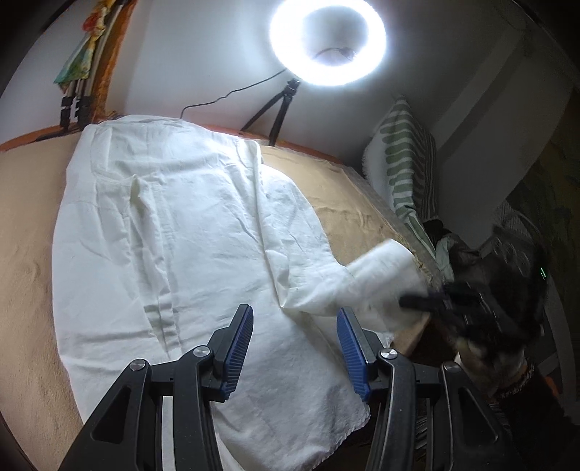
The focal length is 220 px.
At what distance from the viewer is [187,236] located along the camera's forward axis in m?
0.226

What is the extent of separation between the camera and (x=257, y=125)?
55.6 centimetres

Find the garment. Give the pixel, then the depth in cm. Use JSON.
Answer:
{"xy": [174, 225], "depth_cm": 22.7}

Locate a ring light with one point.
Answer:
(328, 39)

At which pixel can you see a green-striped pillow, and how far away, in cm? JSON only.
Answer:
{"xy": [405, 159], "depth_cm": 74.1}

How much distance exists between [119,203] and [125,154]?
13.7 centimetres

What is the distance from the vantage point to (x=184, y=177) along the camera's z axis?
0.932 ft

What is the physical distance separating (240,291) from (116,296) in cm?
12.3

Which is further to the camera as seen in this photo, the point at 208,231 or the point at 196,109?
the point at 196,109

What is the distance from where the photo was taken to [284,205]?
35.4 cm

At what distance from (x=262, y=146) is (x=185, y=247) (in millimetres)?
381

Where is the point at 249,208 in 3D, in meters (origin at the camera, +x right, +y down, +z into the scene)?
(-0.062, -0.061, 0.308)

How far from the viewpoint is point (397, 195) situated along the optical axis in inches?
30.71

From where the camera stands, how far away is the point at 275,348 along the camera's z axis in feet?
0.629

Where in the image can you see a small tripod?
(279, 112)

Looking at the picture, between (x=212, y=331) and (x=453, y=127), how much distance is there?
1.528 m

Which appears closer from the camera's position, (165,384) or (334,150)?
(165,384)

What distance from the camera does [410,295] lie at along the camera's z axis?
0.183m

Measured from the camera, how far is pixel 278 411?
0.154 m

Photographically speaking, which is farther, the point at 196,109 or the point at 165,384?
the point at 196,109

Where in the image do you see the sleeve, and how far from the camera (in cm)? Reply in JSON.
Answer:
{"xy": [362, 286], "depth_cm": 19.0}

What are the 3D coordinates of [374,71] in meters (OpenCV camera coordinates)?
(0.281, -0.624, 0.545)
